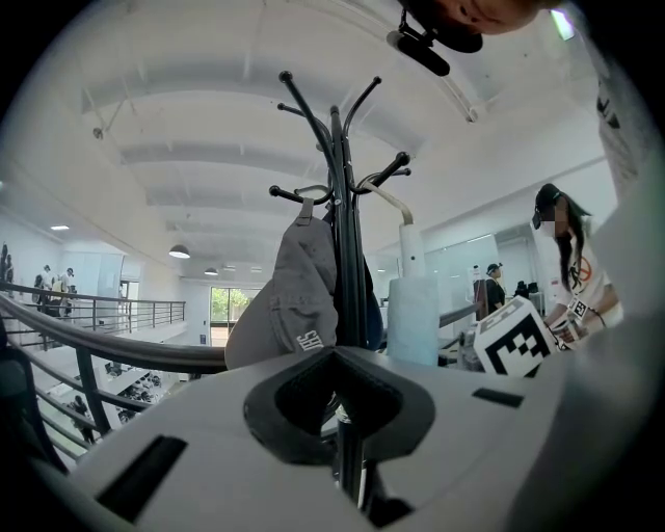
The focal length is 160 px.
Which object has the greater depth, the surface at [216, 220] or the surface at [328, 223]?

surface at [216, 220]

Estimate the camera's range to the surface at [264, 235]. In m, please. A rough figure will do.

5.12

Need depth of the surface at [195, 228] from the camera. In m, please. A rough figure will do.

4.13

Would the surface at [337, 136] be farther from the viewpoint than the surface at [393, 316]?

yes

